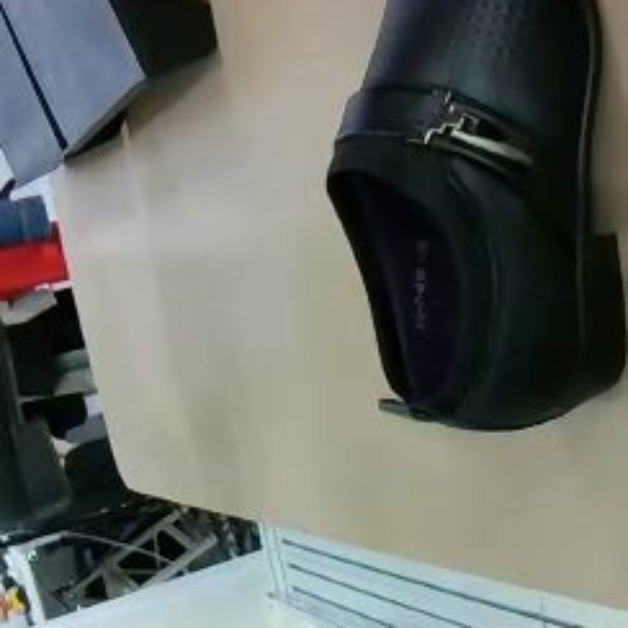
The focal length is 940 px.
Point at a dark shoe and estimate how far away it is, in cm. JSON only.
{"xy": [461, 153], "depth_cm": 33.8}
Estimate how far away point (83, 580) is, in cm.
367.5
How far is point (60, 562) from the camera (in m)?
3.652
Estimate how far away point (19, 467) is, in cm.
72.2
